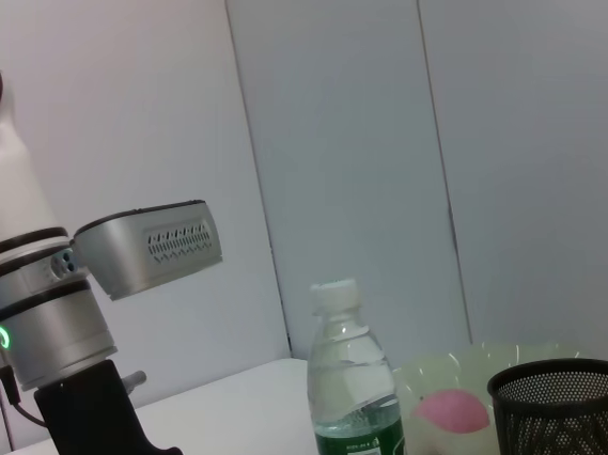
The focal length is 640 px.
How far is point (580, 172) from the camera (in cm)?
55.7
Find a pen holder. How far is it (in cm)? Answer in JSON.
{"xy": [564, 433], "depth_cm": 34.9}
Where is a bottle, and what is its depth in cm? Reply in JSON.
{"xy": [357, 412], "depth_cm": 41.0}
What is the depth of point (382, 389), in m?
0.418
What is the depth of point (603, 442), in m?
0.349
